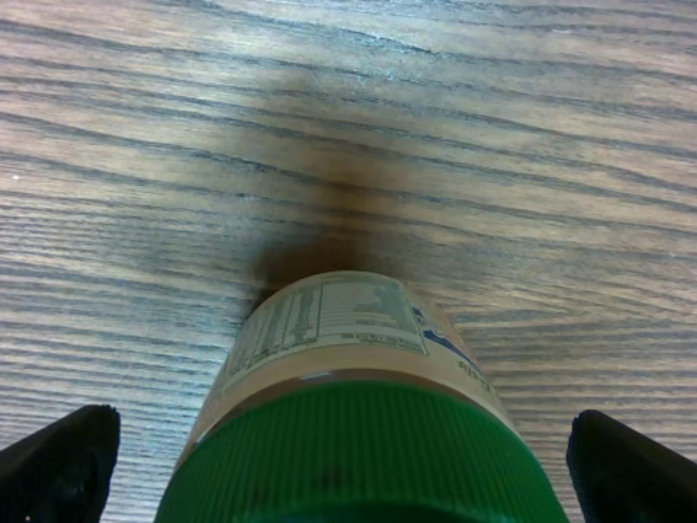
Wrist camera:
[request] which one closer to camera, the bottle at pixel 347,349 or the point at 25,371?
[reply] bottle at pixel 347,349
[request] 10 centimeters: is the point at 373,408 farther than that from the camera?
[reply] no
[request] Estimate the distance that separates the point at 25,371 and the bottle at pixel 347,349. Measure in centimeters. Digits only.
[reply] 11.1
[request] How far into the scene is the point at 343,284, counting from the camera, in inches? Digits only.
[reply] 4.4
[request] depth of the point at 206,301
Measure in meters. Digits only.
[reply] 0.131
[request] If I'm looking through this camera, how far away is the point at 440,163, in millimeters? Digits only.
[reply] 123
